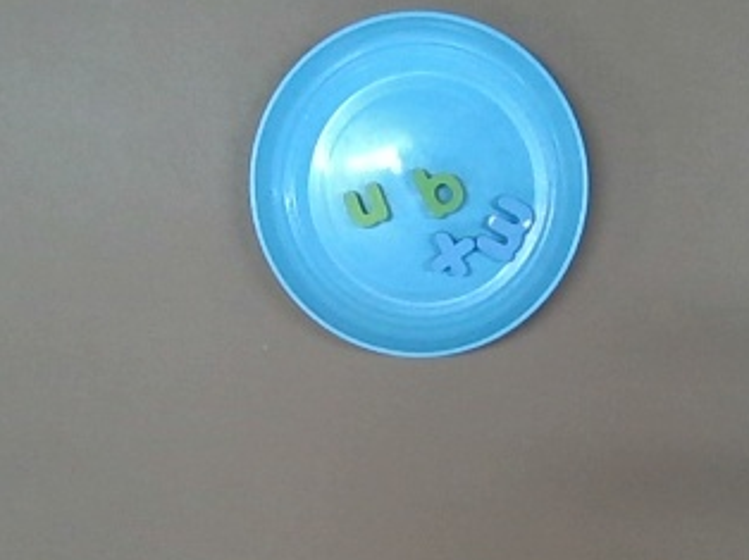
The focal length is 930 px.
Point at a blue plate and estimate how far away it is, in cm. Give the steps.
Location: (418, 156)
Edges: (298, 63), (539, 304)
Size in pixels = √((539 - 298)² + (304 - 63)²) = 341 px
Real size ≈ 19.9 cm
Depth = focal length · real size / size in pixels = 930 · 19.9 / 341 = 54.3 cm
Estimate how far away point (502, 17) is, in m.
0.546
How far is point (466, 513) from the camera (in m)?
0.610
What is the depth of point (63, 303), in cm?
58.7
